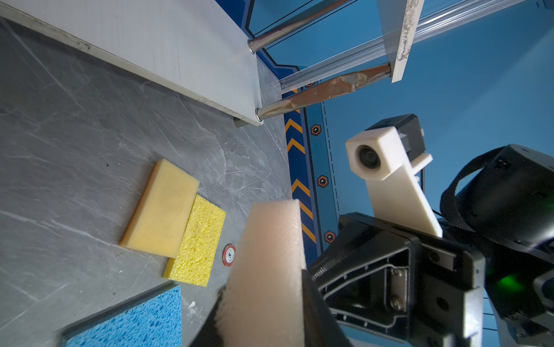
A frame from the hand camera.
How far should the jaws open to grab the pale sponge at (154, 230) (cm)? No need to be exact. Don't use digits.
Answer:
seven centimetres
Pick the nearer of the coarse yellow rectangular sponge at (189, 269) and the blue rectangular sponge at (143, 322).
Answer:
the blue rectangular sponge
